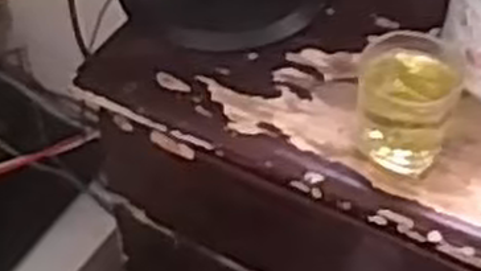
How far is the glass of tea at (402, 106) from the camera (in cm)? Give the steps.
Endpoints: (409, 33), (409, 180)
Real size: about 10.4 cm
Size in pixels = 180 - 33 = 147 px
Focal length: about 1030 px
Depth = focal length * real size / size in pixels = 1030 * 10.4 / 147 = 72.9 cm
